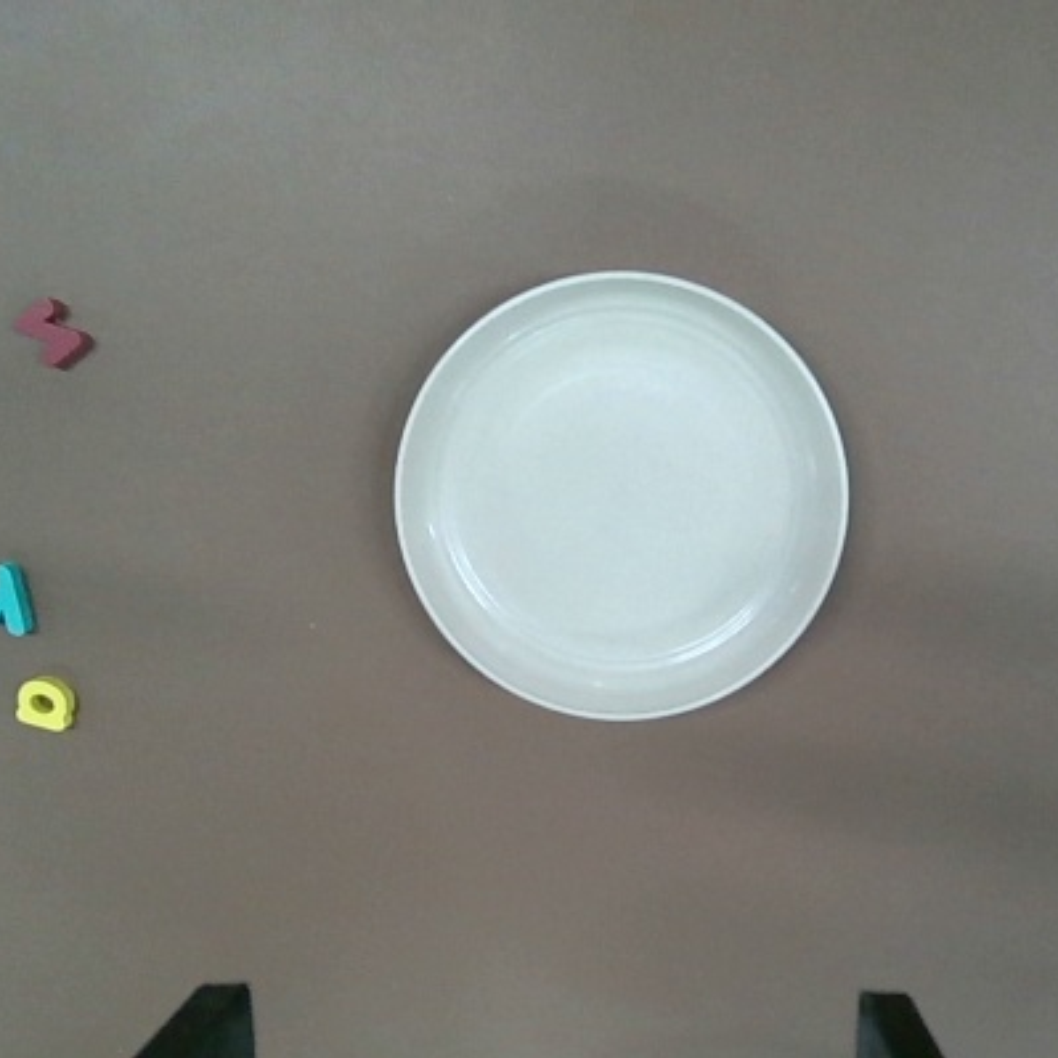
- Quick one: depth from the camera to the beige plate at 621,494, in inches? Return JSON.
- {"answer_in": 18.4}
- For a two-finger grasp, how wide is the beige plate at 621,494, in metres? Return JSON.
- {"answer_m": 0.200}
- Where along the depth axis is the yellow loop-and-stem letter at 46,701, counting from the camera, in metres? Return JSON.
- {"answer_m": 0.513}
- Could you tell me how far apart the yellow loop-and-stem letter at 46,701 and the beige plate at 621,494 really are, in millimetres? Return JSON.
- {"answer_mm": 309}
